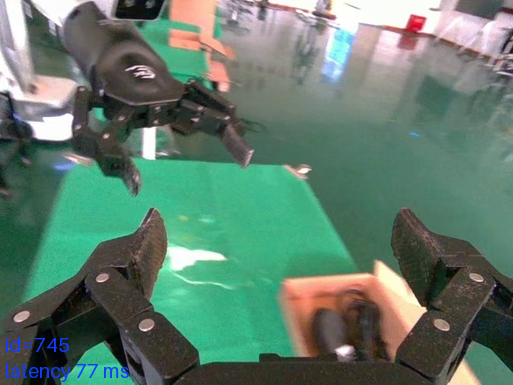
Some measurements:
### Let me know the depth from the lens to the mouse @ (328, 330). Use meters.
Estimated at 0.58 meters.

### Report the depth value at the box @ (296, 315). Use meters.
0.62 meters or so.

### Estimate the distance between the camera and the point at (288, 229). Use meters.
The camera is 0.81 meters from the point at (288, 229).

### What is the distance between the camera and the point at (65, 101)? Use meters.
I'd say 2.25 meters.

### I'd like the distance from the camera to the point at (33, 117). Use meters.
Looks like 2.11 meters.

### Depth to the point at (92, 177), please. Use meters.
About 0.83 meters.

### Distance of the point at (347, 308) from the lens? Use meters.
0.64 meters from the camera.

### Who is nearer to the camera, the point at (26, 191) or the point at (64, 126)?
The nearer one is the point at (26, 191).

